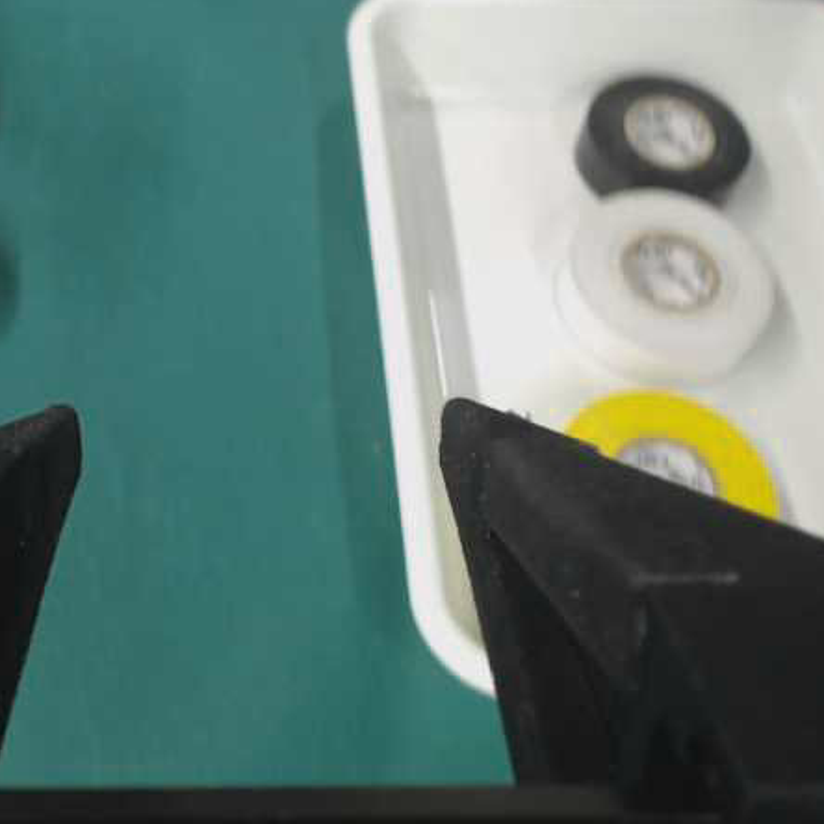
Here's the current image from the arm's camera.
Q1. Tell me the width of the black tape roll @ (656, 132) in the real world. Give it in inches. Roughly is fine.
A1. I'd put it at 3 inches.

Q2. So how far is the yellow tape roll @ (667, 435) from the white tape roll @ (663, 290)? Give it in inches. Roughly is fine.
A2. Looks like 3 inches.

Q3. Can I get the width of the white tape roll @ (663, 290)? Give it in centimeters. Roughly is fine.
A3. Something like 7 centimeters.

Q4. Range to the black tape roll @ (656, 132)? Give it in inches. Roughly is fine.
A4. Its depth is about 19 inches.

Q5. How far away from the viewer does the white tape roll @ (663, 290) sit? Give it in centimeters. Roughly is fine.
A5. Depth: 46 centimeters.

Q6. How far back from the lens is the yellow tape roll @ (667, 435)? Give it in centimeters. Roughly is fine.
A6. 41 centimeters from the camera.

